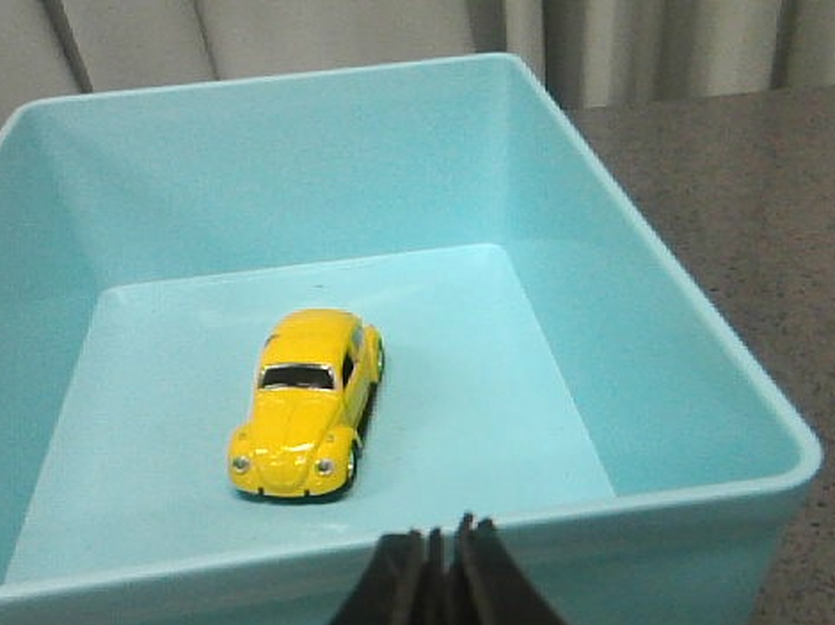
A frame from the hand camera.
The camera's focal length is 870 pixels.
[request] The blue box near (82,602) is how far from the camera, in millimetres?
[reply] About 174 mm from the camera.
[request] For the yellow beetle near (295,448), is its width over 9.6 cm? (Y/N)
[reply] N.
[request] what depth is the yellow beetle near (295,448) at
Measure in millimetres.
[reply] About 319 mm from the camera.
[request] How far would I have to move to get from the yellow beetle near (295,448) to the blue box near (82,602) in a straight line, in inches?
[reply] Close to 5.8 in.
